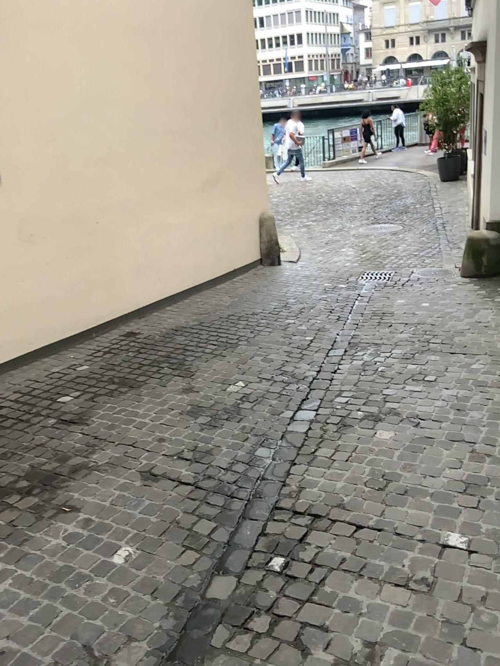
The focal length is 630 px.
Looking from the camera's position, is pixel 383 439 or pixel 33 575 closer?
pixel 33 575

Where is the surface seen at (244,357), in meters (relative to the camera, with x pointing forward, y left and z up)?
(4.96, 0.04, -0.20)

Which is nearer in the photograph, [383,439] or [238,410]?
[383,439]

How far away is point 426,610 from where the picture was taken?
7.24 feet

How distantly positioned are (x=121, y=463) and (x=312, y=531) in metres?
1.20

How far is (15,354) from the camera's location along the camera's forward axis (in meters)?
4.99

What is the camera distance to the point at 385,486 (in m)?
3.01

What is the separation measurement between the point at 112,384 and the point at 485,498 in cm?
273

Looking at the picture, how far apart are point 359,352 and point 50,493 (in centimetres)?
263

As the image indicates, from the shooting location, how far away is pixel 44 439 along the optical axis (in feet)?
12.3

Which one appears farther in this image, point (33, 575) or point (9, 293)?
point (9, 293)

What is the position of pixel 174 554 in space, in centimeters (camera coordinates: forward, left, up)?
(264, 32, -93)

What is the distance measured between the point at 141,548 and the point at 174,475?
0.62 m

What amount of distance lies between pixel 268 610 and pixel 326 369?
2.48 m

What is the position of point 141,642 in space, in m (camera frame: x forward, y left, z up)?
(2.19, 0.38, -1.08)

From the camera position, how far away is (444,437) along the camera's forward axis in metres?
3.45

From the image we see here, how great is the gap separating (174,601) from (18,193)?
3537 millimetres

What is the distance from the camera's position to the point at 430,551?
8.24 feet

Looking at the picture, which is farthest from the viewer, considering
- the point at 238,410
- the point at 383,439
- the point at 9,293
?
the point at 9,293

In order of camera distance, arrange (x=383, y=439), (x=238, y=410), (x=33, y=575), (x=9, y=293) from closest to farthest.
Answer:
1. (x=33, y=575)
2. (x=383, y=439)
3. (x=238, y=410)
4. (x=9, y=293)

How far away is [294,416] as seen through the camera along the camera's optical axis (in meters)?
3.90

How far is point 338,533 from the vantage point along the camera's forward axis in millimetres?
2694

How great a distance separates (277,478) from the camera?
10.5 feet
